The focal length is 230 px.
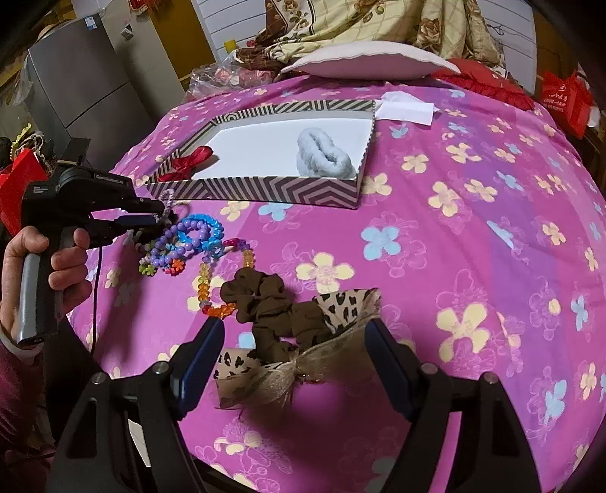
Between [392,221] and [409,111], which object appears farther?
[409,111]

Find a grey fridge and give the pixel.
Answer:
(83,87)

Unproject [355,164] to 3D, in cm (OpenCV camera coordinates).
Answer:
(7.6, -11.6, 25.9)

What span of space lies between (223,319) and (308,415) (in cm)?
10.4

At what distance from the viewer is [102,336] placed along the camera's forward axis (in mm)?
207

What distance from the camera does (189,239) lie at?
0.24 metres

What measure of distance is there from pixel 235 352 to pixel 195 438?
8.5cm

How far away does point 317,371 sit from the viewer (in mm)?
123

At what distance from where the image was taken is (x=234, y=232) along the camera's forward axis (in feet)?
0.80

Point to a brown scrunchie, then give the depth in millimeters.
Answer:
(264, 307), 145 millimeters

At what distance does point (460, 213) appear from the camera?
0.587 feet

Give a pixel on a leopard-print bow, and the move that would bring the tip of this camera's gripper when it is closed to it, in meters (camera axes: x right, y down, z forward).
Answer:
[264, 375], offset (-0.018, 0.034, -0.001)

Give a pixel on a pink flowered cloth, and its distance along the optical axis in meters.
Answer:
(473, 247), 0.160 meters

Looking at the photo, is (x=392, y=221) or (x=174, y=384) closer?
(x=174, y=384)

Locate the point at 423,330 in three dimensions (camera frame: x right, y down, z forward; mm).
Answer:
(94, 50, 141)

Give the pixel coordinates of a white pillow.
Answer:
(363,61)

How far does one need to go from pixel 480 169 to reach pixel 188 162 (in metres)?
0.44

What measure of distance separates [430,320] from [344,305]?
67 mm

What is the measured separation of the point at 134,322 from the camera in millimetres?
207

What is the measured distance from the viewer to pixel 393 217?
0.20 m

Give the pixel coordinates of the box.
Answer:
(264, 189)

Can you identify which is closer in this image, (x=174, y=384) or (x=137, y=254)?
(x=174, y=384)

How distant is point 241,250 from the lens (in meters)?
0.22
